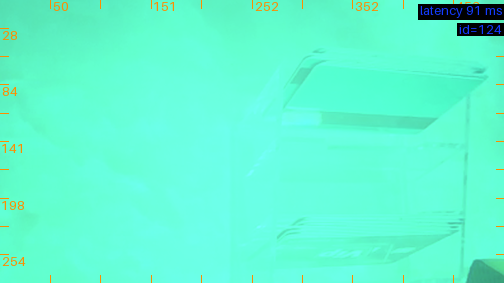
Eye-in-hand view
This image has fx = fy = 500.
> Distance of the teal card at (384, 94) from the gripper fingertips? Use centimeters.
Looks like 16.0 cm.
